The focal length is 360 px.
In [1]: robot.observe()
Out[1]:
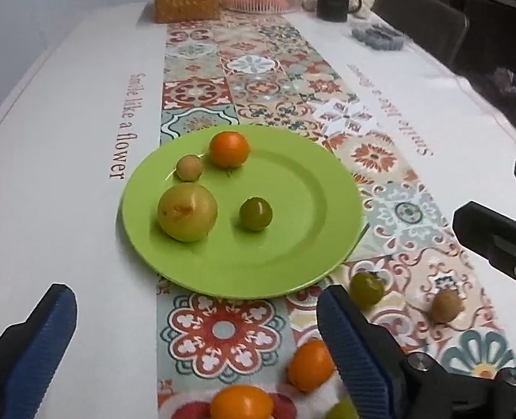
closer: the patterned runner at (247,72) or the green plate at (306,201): green plate
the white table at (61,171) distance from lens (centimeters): 36.9
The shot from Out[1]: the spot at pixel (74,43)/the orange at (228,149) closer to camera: orange at (228,149)
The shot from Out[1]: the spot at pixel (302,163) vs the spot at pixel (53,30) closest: spot at pixel (302,163)
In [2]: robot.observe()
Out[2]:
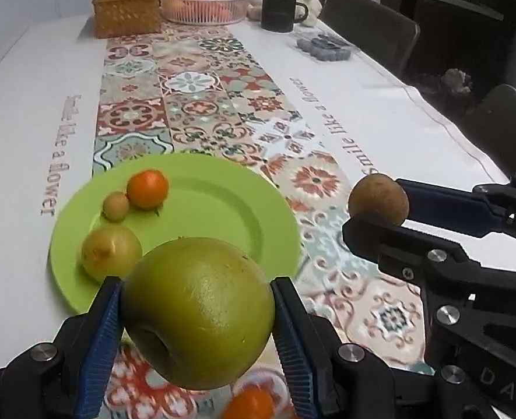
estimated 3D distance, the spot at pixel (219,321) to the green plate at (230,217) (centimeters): 25.5
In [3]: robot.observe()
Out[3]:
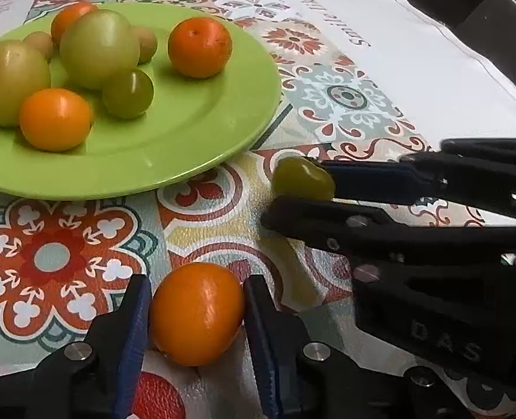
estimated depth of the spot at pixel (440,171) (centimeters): 14.6
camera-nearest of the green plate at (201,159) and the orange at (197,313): orange
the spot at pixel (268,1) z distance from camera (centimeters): 36.6
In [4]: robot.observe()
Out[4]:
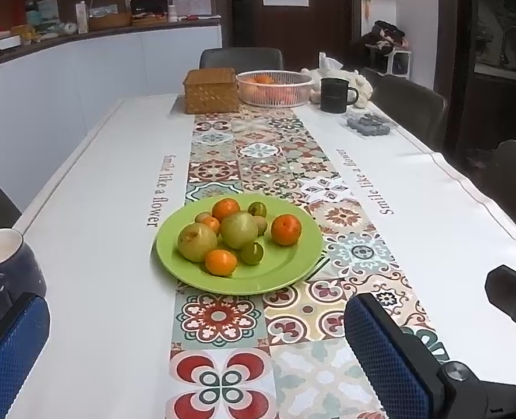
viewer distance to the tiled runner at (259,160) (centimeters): 74.2
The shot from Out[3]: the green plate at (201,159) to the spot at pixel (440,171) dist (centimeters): 10.8
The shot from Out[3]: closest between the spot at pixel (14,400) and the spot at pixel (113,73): spot at pixel (14,400)
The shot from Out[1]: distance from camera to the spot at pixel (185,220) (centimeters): 27.4
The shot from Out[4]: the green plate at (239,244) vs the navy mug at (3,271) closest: navy mug
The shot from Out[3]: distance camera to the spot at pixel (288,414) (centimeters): 6.8
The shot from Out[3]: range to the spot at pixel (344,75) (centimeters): 27.6
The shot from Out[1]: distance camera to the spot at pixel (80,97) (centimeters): 49.7
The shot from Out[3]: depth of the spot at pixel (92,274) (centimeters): 13.2
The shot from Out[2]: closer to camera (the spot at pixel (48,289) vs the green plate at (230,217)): spot at pixel (48,289)
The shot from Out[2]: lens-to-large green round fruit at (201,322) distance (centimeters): 8.9
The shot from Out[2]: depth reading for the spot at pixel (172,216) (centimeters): 33.8
